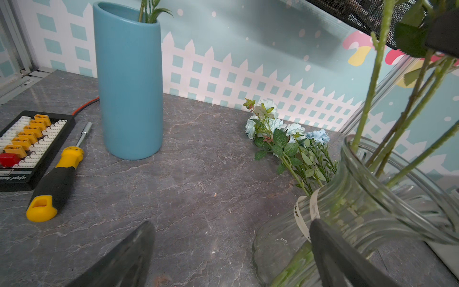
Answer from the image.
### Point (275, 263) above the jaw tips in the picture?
Nope.

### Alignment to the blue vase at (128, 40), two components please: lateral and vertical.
0.121 metres left; 0.100 metres up.

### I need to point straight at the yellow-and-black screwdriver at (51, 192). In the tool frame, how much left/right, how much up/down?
0.223 metres left; 0.057 metres down.

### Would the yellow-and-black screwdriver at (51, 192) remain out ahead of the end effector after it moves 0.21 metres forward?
Nope.

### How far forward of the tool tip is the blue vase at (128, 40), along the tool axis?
Approx. 0.154 metres.

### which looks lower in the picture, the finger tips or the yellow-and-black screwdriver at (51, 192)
The finger tips.

